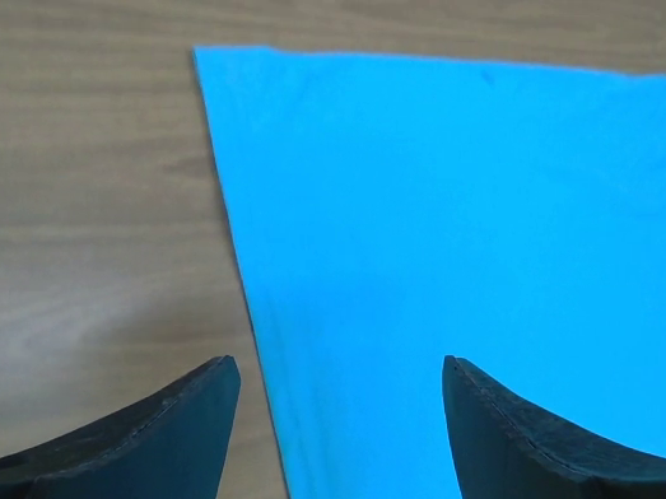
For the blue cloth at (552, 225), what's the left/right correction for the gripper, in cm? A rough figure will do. 14 centimeters right
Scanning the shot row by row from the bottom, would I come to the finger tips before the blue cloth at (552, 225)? yes
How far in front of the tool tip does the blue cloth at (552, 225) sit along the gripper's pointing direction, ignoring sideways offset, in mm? about 174 millimeters
